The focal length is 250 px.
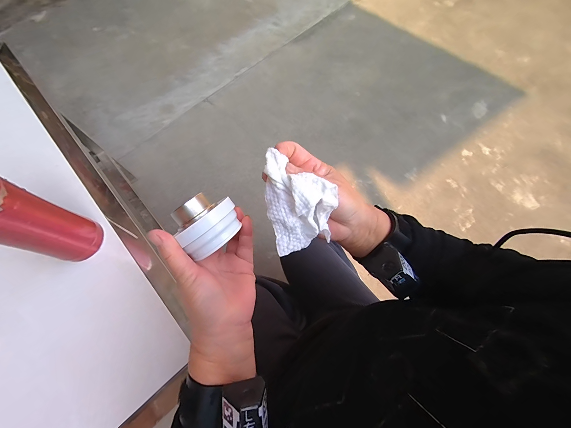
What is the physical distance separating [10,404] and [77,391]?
0.261 ft

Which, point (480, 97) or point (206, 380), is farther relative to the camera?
point (480, 97)

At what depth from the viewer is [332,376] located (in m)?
0.234

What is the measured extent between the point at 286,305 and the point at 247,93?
3.479 ft

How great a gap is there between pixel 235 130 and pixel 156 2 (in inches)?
43.68

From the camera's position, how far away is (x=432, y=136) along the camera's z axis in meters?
1.089

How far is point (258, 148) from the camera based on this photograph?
112.0 cm

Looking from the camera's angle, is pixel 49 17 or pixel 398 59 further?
pixel 49 17

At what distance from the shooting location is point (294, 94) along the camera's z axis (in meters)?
1.237

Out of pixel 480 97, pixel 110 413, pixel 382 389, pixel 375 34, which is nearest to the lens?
pixel 382 389

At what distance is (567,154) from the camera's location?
1037 mm

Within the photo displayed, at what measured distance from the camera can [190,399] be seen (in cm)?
20.6

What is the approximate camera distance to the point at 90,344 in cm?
35.0

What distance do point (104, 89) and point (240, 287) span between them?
4.765 ft

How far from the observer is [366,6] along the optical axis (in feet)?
4.869

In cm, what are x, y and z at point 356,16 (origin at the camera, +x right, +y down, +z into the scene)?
(42.3, -118.5, 148.0)

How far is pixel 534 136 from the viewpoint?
1.073 m

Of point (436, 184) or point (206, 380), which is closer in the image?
point (206, 380)

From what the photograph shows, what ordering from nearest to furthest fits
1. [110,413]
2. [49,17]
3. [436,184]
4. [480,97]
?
[110,413], [436,184], [480,97], [49,17]

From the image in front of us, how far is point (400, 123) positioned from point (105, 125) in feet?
4.459

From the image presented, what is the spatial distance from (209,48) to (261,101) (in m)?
0.467

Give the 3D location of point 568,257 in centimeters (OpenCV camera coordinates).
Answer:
(101.4, 15.4, 88.5)

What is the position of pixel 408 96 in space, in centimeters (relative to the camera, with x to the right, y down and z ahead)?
(61.7, -59.0, 123.7)
